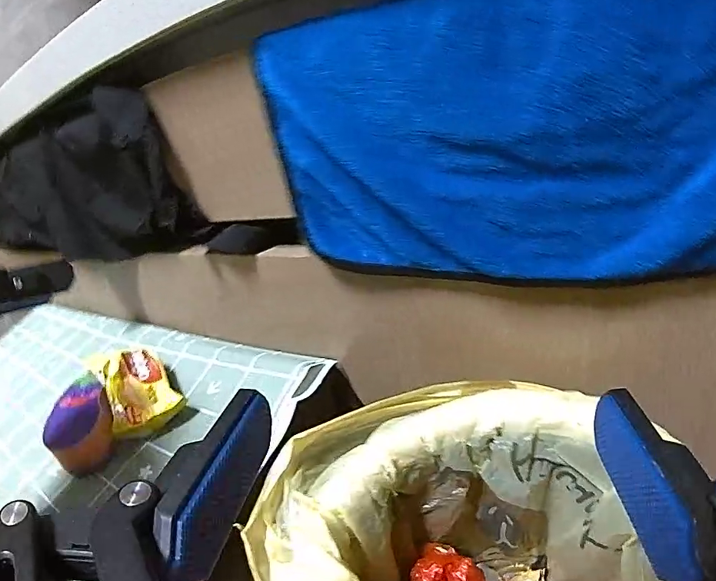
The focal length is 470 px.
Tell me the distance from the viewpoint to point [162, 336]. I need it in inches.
It's 19.4 in away.

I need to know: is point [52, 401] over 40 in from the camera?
no

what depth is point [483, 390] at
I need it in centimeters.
Looks like 30.9 cm.

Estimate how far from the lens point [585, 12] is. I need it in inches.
Somewhere near 7.0 in.

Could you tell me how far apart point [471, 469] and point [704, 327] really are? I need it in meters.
Roughly 0.182 m.

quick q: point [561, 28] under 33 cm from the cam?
yes

